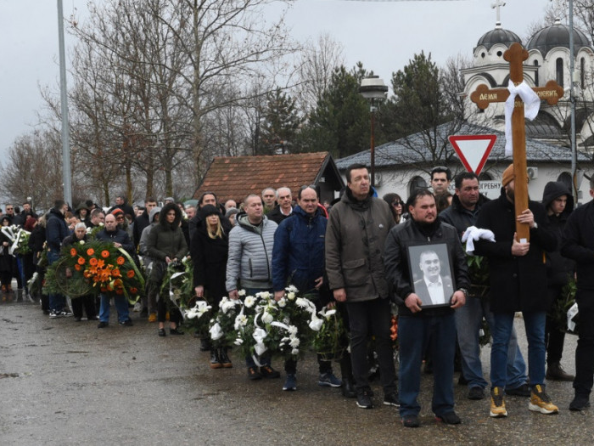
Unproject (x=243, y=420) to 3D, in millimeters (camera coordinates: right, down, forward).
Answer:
(-436, 1619, 7467)

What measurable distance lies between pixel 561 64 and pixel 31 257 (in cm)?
6133

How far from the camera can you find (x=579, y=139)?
62.6m

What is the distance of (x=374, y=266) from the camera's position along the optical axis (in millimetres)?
7599

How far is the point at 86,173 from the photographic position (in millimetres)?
46989

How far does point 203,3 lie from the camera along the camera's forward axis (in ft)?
98.4

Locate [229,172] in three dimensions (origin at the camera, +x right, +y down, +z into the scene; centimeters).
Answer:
(-175, -132, 2352)

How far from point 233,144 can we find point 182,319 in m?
56.5

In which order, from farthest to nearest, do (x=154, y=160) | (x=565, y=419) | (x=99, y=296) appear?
(x=154, y=160) > (x=99, y=296) > (x=565, y=419)

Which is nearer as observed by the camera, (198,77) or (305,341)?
(305,341)

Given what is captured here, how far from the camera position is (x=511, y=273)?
731cm

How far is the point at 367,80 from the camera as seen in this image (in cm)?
1985

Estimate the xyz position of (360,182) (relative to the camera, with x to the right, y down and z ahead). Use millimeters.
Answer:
(532, -343, 7642)

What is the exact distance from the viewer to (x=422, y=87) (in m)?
44.1

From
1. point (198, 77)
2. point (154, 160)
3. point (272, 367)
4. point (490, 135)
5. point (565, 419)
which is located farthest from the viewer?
point (154, 160)

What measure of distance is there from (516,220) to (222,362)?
4.28 m

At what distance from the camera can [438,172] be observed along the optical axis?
925cm

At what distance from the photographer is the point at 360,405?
25.6ft

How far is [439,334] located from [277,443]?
1.52 metres

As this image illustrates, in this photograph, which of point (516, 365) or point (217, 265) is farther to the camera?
point (217, 265)

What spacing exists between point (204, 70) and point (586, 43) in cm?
4895

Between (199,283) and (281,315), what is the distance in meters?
1.87
